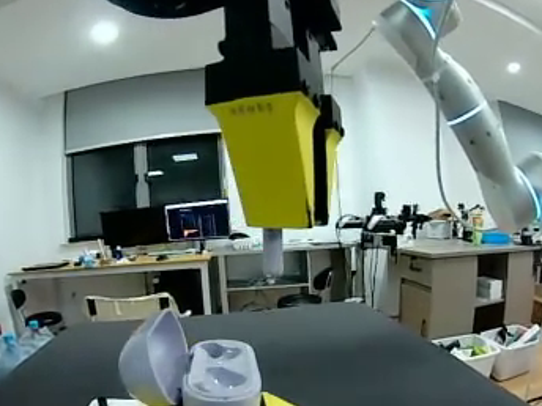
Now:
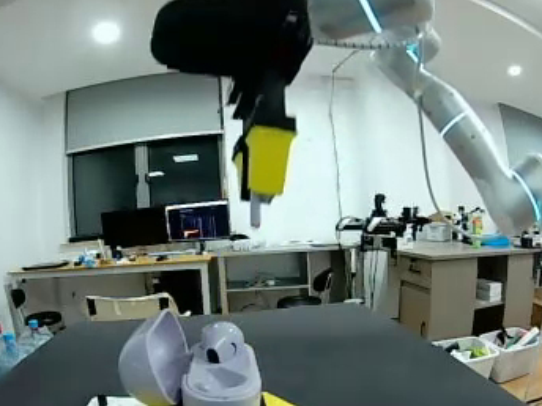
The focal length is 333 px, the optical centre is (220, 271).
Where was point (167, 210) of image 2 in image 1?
[167, 209]
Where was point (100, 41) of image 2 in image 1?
[98, 41]
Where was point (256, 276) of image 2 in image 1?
[256, 275]
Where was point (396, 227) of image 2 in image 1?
[396, 225]
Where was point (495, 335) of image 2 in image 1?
[496, 333]
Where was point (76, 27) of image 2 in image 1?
[74, 28]
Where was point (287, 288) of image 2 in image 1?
[287, 287]
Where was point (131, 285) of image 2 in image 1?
[131, 285]
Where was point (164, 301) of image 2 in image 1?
[164, 301]
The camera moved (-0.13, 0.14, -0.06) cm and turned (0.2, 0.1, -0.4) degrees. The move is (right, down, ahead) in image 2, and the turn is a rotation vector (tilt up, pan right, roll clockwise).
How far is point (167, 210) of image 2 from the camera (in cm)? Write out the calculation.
In image 1: (167, 209)
Lens distortion: small
Corrected for the turn = (167, 209) rotated by (-0.2, -0.1, 0.4) degrees = (167, 210)
Parallax in x = 167 - 167 = 0 px, too small to triangulate
Estimated depth ≈ 258.6 cm
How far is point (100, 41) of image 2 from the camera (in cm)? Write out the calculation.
In image 1: (98, 41)
Lens distortion: too large to triangulate
Estimated depth ≈ 203.2 cm
